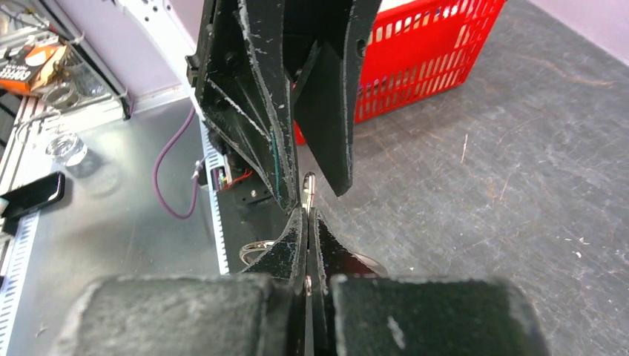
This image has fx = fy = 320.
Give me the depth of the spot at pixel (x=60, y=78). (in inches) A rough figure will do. roughly 32 inches
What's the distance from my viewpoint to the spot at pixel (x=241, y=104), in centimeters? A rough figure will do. roughly 17 centimeters
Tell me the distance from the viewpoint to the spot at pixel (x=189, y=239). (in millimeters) roughly 545 millimeters
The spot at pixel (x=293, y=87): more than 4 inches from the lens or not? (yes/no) yes
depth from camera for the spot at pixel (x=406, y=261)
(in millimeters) roughly 478 millimeters
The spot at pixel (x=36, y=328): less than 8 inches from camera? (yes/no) no
